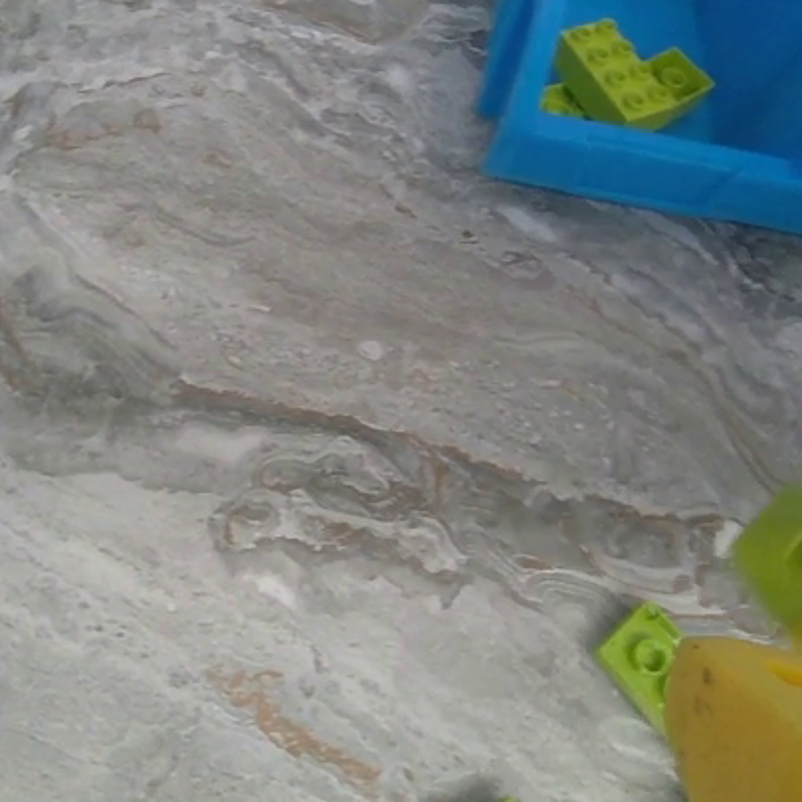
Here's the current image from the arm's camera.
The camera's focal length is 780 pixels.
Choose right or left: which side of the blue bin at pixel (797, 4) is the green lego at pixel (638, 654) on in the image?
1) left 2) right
1)
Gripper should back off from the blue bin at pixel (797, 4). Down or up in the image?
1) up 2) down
2)
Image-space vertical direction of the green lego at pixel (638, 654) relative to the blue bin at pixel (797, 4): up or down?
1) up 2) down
2)
